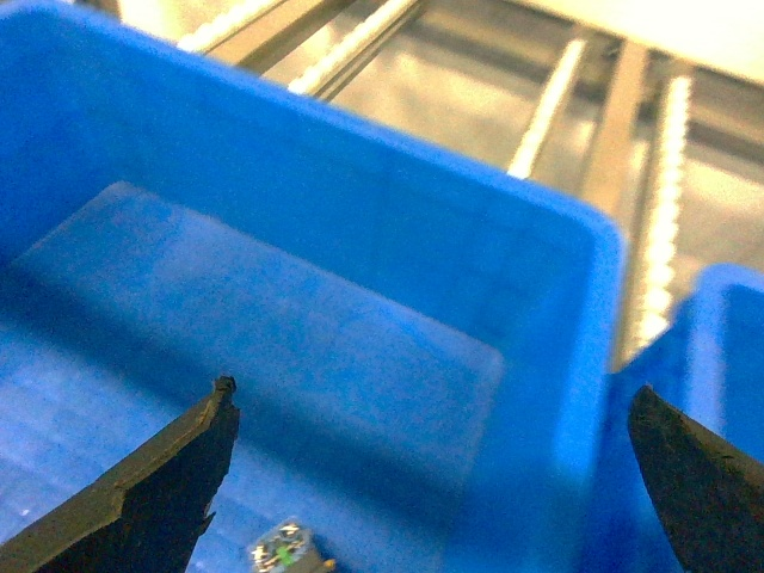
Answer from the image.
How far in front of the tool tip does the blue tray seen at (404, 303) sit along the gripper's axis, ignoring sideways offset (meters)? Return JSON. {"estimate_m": 0.265}
